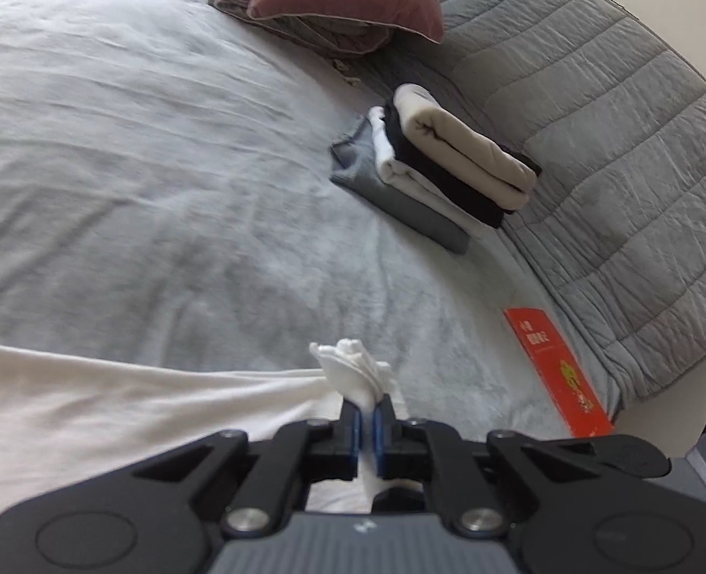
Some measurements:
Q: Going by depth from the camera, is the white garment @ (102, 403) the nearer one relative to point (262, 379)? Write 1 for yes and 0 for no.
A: 1
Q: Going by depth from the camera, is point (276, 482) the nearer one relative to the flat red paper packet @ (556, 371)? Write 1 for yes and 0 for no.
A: 1
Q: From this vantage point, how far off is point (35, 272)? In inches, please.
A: around 6.2 in
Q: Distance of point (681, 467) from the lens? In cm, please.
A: around 13.5 cm
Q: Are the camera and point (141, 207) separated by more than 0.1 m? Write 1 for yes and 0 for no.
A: 1
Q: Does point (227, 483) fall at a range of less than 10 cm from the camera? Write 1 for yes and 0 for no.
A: 1
